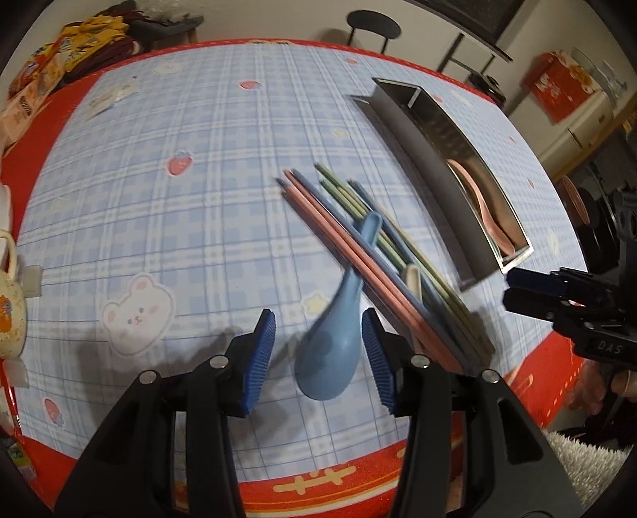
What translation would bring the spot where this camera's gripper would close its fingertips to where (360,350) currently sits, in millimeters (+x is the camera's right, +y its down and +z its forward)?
(30, 31, 30)

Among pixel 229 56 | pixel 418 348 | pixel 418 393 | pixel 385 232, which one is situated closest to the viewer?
pixel 418 393

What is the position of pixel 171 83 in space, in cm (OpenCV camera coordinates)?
(-20.9, -24.6, 23.7)

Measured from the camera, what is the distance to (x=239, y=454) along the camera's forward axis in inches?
4.71

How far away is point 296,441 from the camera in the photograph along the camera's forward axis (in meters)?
0.132

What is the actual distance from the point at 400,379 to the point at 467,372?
151 mm

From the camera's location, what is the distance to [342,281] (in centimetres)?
18.3

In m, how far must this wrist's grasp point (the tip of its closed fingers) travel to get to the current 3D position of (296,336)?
0.040

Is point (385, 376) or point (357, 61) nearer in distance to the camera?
point (385, 376)

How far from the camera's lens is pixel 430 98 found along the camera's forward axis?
27.8cm

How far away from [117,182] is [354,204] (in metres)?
0.229

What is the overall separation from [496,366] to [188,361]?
279mm

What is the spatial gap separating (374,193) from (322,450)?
223 mm

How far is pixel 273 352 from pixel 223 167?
161mm

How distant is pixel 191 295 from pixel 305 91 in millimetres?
281

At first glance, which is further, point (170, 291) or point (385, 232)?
point (385, 232)

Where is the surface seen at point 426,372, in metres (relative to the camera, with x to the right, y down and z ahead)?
(0.036, 0.039, 0.070)

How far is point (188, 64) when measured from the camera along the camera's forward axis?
0.858 feet

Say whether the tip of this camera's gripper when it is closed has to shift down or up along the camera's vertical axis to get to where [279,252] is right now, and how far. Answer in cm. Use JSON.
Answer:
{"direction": "up", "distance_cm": 3.8}

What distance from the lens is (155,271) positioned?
0.504 feet

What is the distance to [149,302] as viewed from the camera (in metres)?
0.144

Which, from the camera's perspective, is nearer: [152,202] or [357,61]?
[152,202]

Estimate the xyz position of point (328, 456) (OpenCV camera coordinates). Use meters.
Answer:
(0.007, 0.142, 0.131)

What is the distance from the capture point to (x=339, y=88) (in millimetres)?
294

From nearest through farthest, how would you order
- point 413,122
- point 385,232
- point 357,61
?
point 385,232 < point 413,122 < point 357,61

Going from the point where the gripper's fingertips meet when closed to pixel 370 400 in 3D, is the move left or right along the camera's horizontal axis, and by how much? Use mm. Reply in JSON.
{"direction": "right", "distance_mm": 38}

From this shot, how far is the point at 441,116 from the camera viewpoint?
274 millimetres
